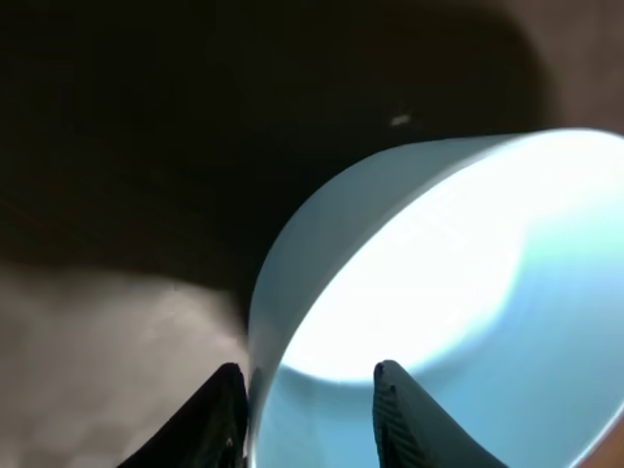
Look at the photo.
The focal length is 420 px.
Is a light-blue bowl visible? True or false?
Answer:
True.
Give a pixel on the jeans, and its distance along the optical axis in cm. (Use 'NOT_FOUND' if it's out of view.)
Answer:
NOT_FOUND
